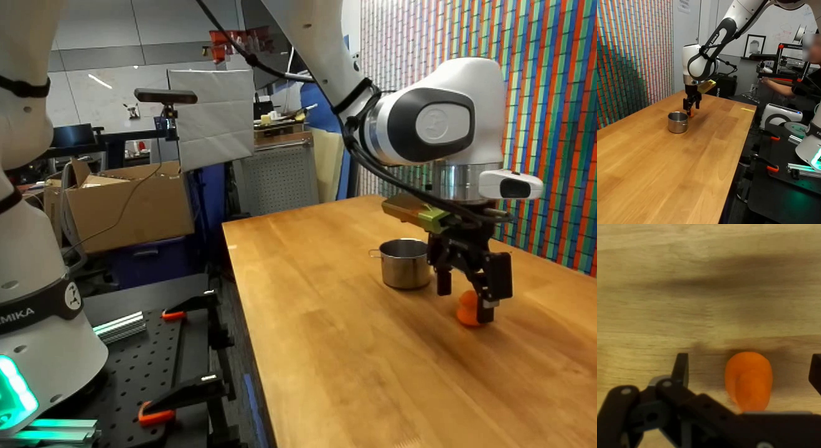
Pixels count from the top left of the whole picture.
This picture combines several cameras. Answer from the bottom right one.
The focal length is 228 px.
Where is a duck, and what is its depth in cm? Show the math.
Location: (750, 385)
Edges: (724, 382), (773, 380)
Size in the image = sqrt((773 - 724)**2 + (382 - 380)**2) = 49 px
Actual size ~ 3.5 cm
Distance from the camera = focal length * actual size / size in the image = 228 * 3.5 / 49 = 16.3 cm
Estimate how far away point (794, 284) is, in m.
0.170
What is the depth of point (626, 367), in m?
0.201
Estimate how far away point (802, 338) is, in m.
0.180
